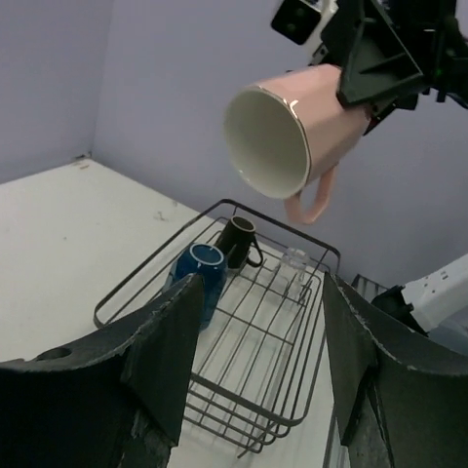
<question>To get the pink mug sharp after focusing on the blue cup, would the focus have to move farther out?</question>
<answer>no</answer>
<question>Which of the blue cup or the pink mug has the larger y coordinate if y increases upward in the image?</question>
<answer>the pink mug</answer>
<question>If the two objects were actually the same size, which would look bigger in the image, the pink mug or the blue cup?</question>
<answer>the pink mug</answer>
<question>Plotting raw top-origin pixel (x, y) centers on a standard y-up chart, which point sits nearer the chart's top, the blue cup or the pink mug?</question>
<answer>the blue cup</answer>
